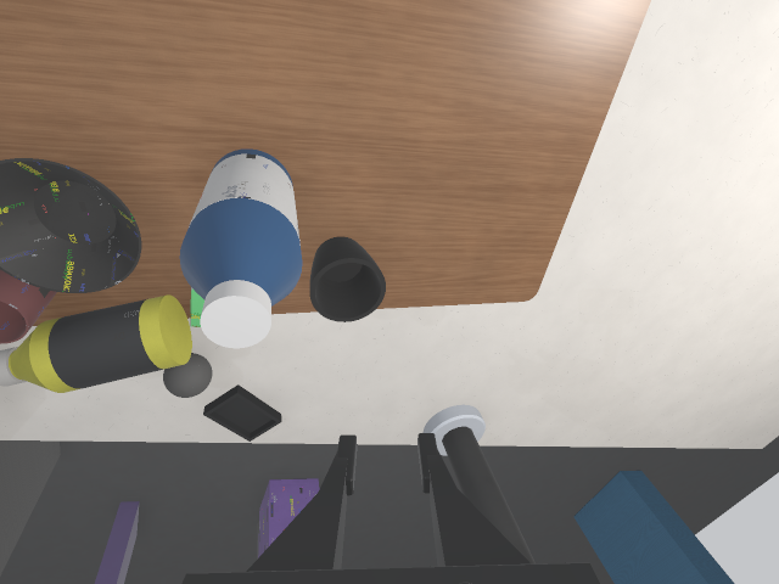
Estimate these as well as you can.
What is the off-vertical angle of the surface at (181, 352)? 0 degrees.
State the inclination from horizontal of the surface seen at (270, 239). 61 degrees.
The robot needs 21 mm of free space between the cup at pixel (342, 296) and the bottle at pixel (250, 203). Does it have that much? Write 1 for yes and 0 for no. 1
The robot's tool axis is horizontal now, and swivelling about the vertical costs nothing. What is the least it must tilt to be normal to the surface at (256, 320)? 90 degrees.
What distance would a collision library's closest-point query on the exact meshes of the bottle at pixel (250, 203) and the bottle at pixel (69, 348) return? 83 mm.
